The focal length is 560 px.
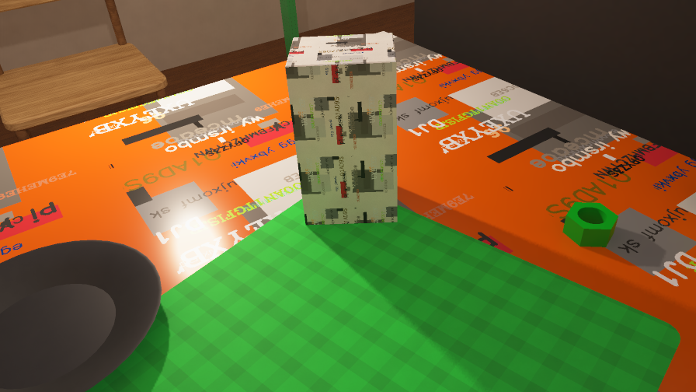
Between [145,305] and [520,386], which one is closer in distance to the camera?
[520,386]

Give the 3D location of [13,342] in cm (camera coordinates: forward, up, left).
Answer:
(43.5, -11.4, 26.1)

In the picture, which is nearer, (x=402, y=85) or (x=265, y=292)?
(x=265, y=292)

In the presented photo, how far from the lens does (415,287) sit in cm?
46.4

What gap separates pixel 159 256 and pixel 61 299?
87 mm

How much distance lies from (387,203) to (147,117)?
39.8cm

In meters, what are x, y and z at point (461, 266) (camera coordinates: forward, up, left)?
(0.481, -0.061, -0.098)

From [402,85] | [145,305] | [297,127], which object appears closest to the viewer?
[145,305]

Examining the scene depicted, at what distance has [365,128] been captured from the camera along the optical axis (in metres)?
0.47

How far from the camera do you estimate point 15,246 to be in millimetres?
539

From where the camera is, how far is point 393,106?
0.46m

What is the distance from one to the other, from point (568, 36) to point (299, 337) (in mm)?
572

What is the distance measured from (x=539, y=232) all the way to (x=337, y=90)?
22.7 cm

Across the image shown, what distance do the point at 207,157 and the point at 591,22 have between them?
51.8 centimetres

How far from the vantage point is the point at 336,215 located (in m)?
0.53

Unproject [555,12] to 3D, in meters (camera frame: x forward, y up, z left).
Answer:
(0.761, 0.250, -0.283)

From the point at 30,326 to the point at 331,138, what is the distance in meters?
0.29

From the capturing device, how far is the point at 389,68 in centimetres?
44.3

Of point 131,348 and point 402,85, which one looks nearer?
point 131,348

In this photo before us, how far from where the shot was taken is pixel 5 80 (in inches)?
65.89

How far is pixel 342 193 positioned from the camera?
0.52m

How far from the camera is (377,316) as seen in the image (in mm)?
441

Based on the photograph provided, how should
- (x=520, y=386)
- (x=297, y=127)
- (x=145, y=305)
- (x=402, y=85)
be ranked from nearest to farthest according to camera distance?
(x=520, y=386) < (x=145, y=305) < (x=297, y=127) < (x=402, y=85)
